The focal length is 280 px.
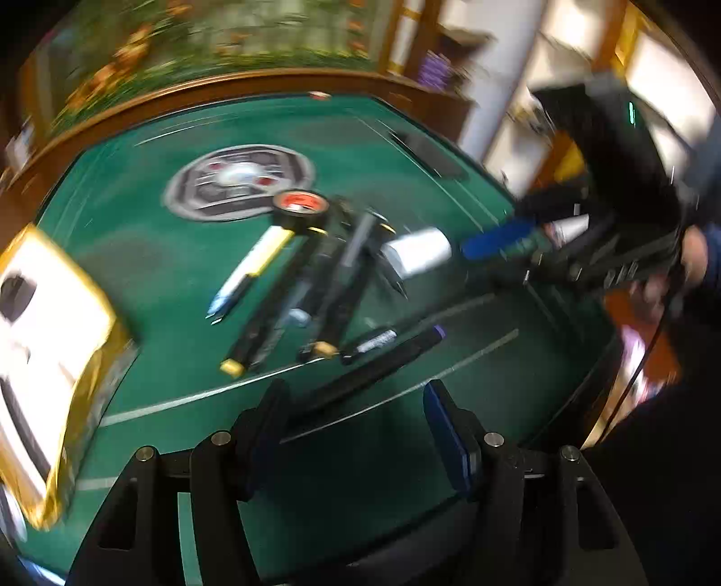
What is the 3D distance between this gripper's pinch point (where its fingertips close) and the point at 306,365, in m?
0.063

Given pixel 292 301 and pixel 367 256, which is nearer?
pixel 292 301

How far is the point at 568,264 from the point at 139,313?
0.292 meters

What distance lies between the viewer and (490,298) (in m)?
0.255

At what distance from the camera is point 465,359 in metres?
0.209

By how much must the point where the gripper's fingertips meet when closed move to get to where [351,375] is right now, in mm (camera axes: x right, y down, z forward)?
(-3, 9, 55)

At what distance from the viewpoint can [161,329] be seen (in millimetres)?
175

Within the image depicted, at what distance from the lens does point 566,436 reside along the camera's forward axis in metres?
0.177

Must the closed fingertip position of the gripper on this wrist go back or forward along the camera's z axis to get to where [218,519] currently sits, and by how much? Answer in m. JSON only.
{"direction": "back", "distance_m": 0.086}

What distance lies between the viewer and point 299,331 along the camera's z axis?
0.647 feet

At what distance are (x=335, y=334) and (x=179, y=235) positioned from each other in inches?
7.41

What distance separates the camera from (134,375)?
0.150m

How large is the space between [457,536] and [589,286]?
0.170 m

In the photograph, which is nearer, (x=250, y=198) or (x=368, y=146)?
(x=250, y=198)

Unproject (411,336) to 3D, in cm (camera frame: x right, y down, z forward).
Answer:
(4.3, 1.9, 21.3)

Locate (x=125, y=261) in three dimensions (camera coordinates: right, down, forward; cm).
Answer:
(-22.7, -4.9, 19.9)

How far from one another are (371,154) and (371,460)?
40.3cm

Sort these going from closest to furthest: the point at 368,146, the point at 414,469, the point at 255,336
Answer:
the point at 414,469 → the point at 255,336 → the point at 368,146

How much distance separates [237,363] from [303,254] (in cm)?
10.5

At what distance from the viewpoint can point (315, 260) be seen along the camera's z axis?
224 mm

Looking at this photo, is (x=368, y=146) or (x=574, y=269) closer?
(x=574, y=269)

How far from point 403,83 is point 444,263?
1.417 metres

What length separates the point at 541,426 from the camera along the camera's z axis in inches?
7.29

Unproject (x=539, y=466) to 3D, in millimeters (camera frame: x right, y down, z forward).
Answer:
(56, 48, 61)

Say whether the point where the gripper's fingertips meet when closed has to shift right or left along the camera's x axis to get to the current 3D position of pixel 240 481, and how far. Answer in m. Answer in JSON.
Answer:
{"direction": "left", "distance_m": 0.032}

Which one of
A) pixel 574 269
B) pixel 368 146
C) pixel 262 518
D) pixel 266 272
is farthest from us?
pixel 368 146

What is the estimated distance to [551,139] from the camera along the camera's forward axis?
0.813 m
